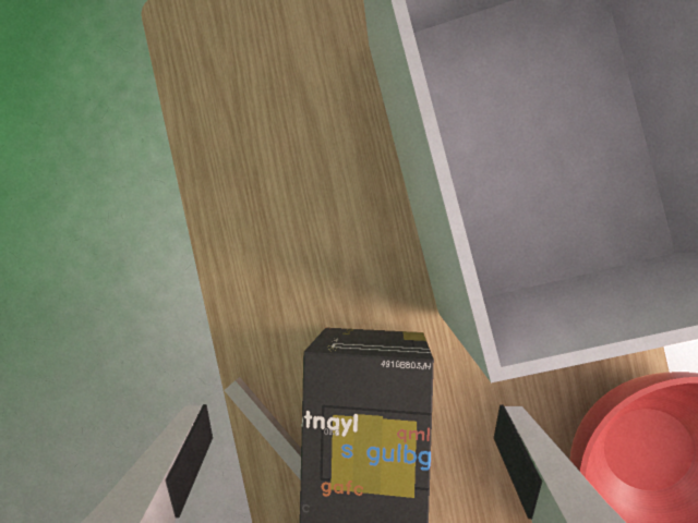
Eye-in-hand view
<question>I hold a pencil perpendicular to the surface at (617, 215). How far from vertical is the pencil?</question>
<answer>0 degrees</answer>
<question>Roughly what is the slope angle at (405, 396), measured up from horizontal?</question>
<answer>0 degrees</answer>
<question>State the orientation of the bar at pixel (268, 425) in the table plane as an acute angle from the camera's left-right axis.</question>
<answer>48 degrees</answer>
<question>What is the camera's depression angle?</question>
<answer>83 degrees</answer>
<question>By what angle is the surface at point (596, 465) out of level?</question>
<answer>31 degrees</answer>
